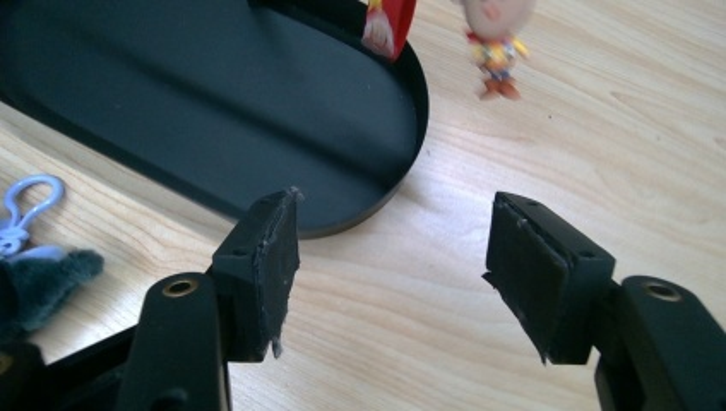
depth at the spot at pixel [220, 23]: 0.25 m.
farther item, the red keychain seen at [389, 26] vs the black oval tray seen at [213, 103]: The black oval tray.
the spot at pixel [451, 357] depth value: 0.21 m.
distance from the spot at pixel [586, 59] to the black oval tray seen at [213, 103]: 0.26 m.
